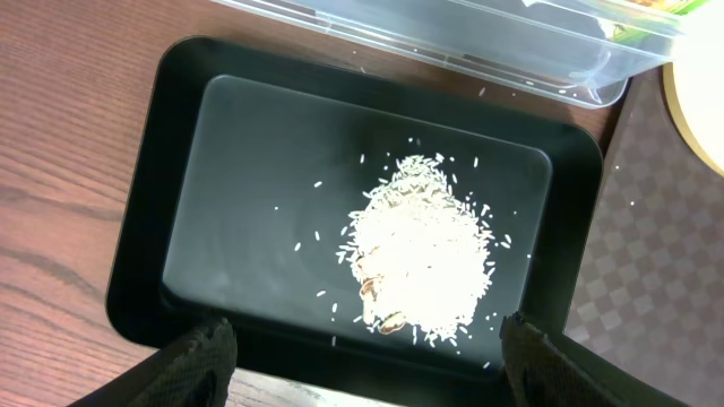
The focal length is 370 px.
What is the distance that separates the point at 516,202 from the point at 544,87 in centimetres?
8.2

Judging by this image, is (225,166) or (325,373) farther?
(225,166)

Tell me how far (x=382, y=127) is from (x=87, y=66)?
8.32 inches

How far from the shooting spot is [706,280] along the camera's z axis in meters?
0.256

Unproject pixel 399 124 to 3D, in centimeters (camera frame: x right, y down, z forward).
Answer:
(2.4, -5.4, 25.2)

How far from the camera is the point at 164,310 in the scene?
250 millimetres

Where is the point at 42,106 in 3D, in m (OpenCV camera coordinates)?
(-0.226, -0.068, 0.255)

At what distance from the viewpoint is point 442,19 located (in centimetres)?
21.3

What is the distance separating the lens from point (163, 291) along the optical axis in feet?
0.829

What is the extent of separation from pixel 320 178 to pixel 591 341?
0.730 ft

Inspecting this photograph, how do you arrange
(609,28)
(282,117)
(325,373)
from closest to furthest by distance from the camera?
(609,28) < (325,373) < (282,117)

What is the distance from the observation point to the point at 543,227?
0.254 metres

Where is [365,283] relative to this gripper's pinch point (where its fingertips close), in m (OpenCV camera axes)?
(0.002, 0.021, 0.158)

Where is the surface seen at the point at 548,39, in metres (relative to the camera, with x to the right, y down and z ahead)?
(0.099, -0.089, 0.197)

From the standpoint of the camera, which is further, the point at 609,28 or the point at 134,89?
the point at 134,89

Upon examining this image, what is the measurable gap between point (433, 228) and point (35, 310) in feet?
0.937

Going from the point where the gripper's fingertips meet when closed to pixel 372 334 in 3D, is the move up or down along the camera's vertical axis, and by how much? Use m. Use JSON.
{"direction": "down", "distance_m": 0.056}

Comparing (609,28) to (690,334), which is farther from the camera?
(690,334)

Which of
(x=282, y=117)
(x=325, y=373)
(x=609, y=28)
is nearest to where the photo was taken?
(x=609, y=28)

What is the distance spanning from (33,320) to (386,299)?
249 millimetres

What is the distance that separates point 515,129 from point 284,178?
157 mm

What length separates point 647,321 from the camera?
0.843ft

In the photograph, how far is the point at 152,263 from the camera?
0.242 m

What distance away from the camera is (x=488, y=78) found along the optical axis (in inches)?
9.94

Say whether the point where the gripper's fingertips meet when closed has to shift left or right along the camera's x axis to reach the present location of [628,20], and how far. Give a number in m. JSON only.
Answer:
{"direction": "right", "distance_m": 0.114}

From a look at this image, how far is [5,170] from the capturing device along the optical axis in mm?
255

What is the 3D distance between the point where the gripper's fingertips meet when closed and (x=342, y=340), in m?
0.171
